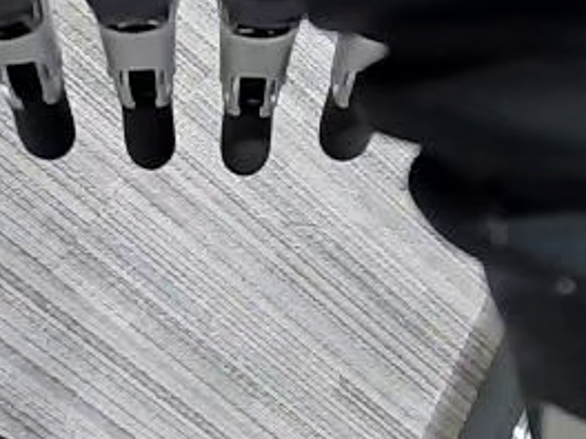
The spot at pixel (296,236) is how far from the spot at pixel (265,222)? Report lengths in centimeters. Leave out the unit. Answer: 3.8
Work out how far the spot at pixel (354,340) is from the camera's viewpoint. Report lengths in centimeters. Leave out the unit. Answer: 73.1
If you stretched a string from the spot at pixel (211,273) straight to the spot at pixel (96,180), how long would it be? Report lengths in centimeters. Leave out the unit. Answer: 14.1
is the spot at pixel (296,236) further away than 150 centimeters from cam
Reply YES or NO. Answer: NO
Tell me how far into the scene the spot at pixel (3,404) sits, measured from the camera. Report lengths in centimeters. Leave out the unit. Answer: 55.6
If I'm looking through this camera, how far away is the spot at pixel (61,318)? Report lengths in centimeters. Leave out the unit. Answer: 59.2
What's the distance from my viewpoint to the spot at pixel (96,180)? Report lengths in centimeters. Leave out the unit. Answer: 63.1
Determine whether the spot at pixel (265,222) is positioned at a distance of less than 100 centimeters from the camera. Reply YES or NO. Answer: YES
